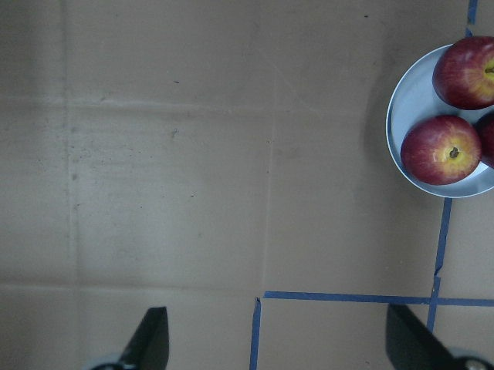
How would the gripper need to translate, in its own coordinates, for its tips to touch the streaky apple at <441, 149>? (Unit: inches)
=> The move is 7.7 inches right, 3.0 inches up and 9.0 inches forward.
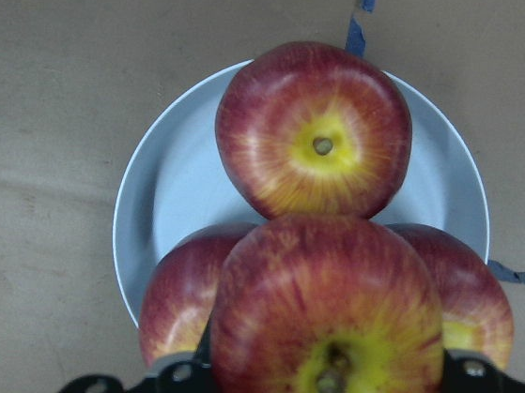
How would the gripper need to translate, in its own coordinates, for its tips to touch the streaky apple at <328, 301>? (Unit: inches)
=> The move is 0.0 inches right, 1.2 inches up and 1.8 inches back.
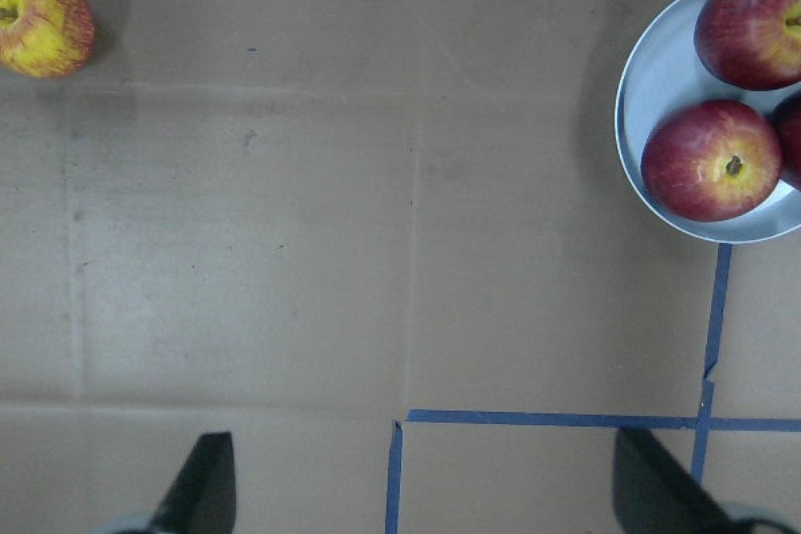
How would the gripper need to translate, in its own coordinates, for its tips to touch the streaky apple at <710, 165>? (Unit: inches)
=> The move is 7.7 inches right, 2.8 inches up and 9.1 inches forward.
